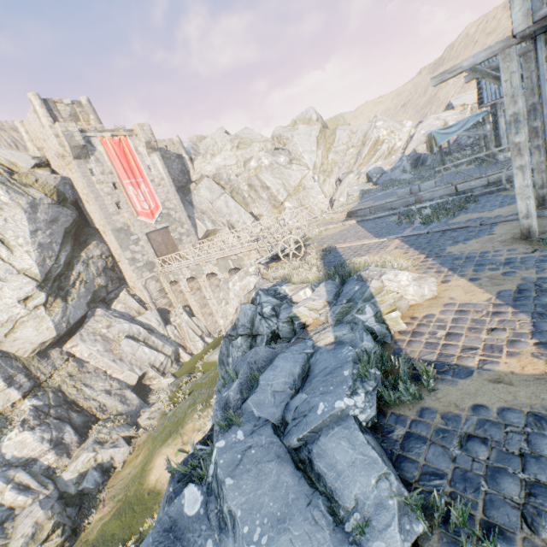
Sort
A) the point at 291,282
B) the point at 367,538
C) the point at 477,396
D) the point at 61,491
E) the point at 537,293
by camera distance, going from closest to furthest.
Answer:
the point at 367,538
the point at 477,396
the point at 537,293
the point at 291,282
the point at 61,491

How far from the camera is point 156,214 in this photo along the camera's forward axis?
29.4 m

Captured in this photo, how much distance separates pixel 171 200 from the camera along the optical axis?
3119cm

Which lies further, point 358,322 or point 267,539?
point 358,322

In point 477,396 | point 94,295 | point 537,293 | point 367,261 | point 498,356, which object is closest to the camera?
point 477,396

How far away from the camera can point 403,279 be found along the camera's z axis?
18.2 ft

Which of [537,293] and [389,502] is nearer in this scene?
[389,502]

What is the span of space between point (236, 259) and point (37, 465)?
683 inches

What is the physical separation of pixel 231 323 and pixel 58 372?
18582 millimetres

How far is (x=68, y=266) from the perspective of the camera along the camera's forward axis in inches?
913

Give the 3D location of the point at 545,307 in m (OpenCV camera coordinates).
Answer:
(4.12, 0.51, 4.14)

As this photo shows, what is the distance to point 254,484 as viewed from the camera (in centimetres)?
283

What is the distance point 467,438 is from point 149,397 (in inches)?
965

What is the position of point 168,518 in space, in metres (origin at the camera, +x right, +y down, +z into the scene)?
(-1.13, 2.63, 2.94)

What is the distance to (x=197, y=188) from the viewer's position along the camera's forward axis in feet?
118

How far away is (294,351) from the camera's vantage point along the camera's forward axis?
5.08 meters

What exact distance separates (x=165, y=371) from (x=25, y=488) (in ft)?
35.3

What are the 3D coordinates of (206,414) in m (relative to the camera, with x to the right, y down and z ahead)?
(-3.82, 8.05, 15.56)

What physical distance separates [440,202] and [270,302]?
29.5 ft

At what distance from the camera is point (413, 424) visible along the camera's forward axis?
3.18 meters

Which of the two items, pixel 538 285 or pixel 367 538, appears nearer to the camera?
pixel 367 538

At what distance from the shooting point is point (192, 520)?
9.31 feet

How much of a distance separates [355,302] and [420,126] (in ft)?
113
